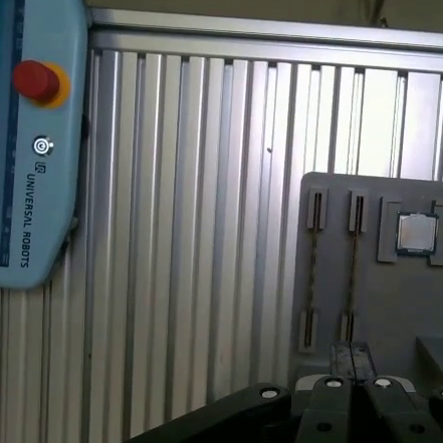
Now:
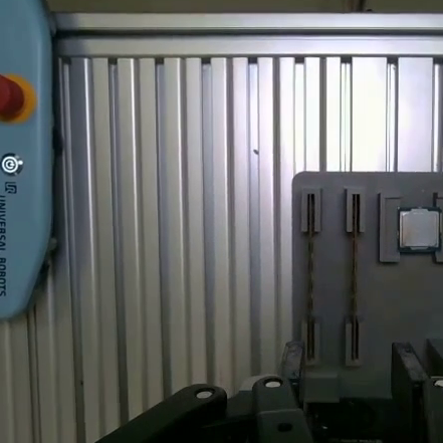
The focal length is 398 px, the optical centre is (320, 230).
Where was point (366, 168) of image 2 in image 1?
[371, 172]
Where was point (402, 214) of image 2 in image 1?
[401, 218]
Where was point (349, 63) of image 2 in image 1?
[362, 74]
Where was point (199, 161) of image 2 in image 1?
[215, 155]
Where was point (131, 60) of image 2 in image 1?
[158, 56]
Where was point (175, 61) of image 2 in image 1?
[200, 60]
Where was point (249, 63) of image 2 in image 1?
[269, 67]
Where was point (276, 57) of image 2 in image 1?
[295, 63]
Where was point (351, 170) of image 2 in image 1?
[356, 173]
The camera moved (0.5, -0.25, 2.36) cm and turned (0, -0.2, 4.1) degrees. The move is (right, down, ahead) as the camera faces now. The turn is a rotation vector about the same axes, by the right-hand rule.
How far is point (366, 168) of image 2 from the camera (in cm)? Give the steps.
In image 1: (371, 172)
Lens distortion: small
Corrected for the turn = (371, 172) rotated by (0, 0.2, -4.1) degrees = (368, 168)
Disparity in x = 368 − 366 = 2 px, too small to triangulate
Estimated depth ≈ 34.0 cm
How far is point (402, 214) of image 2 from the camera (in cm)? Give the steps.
In image 1: (401, 218)
Lens distortion: small
Corrected for the turn = (401, 218) rotated by (0, 0.2, -4.1) degrees = (401, 212)
Disparity in y = 212 − 214 = -2 px, too small to triangulate
Estimated depth ≈ 32.4 cm
